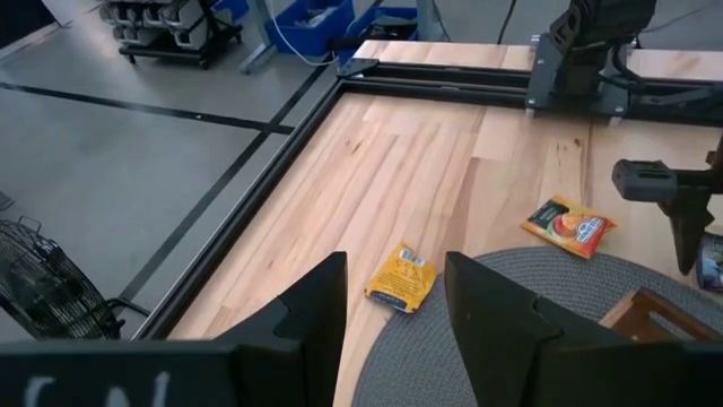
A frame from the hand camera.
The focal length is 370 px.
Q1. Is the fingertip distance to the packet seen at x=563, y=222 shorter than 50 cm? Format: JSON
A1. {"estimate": true}

